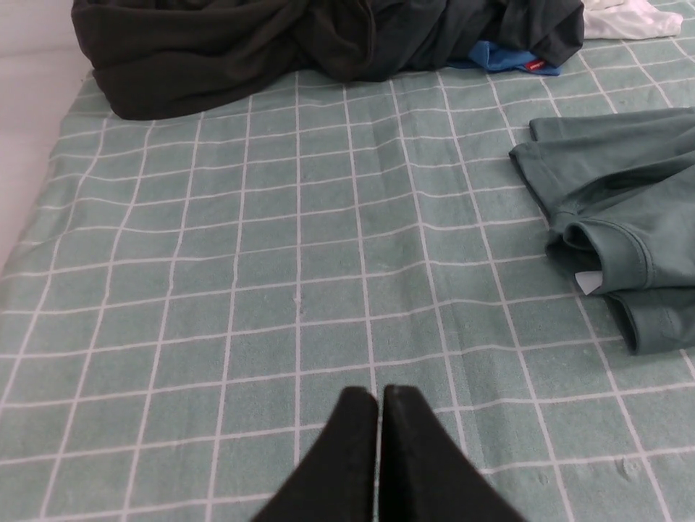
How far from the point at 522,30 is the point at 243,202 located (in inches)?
12.34

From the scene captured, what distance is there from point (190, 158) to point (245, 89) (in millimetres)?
108

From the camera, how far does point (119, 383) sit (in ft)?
1.408

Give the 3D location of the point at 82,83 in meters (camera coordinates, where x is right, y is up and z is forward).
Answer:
(-0.304, 0.204, 0.766)

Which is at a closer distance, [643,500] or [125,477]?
[643,500]

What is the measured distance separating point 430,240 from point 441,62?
0.246 metres

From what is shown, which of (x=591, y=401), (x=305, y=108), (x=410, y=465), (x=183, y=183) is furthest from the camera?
(x=305, y=108)

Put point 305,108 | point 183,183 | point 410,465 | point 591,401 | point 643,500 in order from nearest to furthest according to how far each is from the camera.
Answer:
point 410,465, point 643,500, point 591,401, point 183,183, point 305,108

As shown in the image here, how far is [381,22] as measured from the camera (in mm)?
639

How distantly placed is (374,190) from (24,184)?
34.4cm

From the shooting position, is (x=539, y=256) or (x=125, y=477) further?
(x=539, y=256)

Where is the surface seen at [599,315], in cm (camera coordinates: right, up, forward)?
(16.3, -3.5, 41.9)

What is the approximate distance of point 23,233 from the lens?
54.6 cm

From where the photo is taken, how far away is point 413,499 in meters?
0.079

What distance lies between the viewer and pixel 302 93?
66.0cm

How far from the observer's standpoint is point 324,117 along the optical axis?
24.62 inches

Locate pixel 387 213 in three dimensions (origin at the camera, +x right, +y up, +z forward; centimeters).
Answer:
(3.2, 3.7, 51.3)

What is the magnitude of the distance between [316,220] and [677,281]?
26.4 cm

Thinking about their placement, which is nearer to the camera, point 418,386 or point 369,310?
point 418,386

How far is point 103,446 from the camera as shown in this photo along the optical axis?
39.6 cm

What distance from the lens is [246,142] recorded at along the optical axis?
611 mm

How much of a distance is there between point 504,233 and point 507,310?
76 millimetres

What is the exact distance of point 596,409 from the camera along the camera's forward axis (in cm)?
37.3
